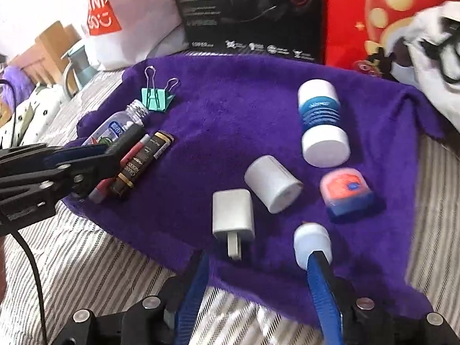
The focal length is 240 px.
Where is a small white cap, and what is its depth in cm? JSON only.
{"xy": [311, 238], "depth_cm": 14.4}
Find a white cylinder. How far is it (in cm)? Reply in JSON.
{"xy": [272, 183], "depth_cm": 16.2}
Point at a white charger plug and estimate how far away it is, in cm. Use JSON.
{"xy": [232, 215], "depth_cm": 15.4}
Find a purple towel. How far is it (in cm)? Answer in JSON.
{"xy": [232, 113], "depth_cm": 23.6}
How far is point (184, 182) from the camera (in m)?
0.204
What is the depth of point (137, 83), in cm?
26.7
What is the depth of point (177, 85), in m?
0.273
